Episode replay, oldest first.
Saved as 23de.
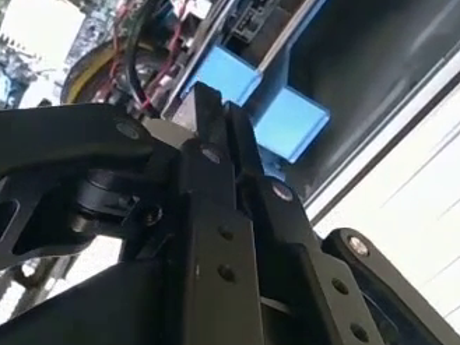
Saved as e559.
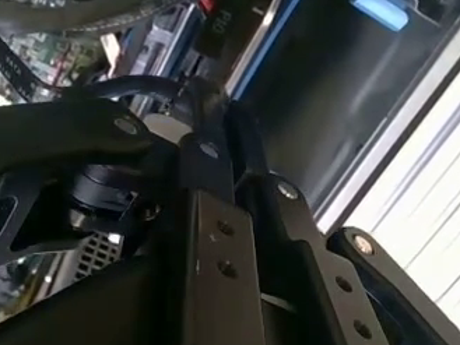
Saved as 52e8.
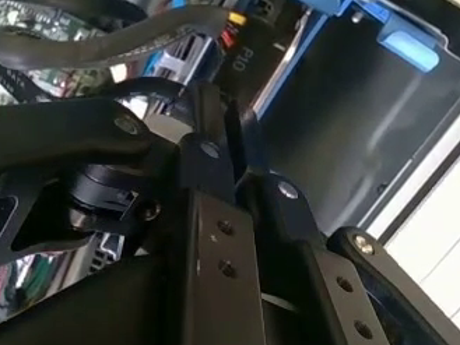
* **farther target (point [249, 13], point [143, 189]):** point [249, 13]
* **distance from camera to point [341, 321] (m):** 0.086
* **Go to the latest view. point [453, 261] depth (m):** 0.385
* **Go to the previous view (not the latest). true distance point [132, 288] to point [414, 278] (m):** 0.360
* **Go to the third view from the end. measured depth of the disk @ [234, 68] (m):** 0.199
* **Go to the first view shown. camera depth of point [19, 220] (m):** 0.095
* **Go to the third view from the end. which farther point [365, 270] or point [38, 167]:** point [365, 270]
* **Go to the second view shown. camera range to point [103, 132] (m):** 0.104
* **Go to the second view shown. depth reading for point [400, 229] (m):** 0.390
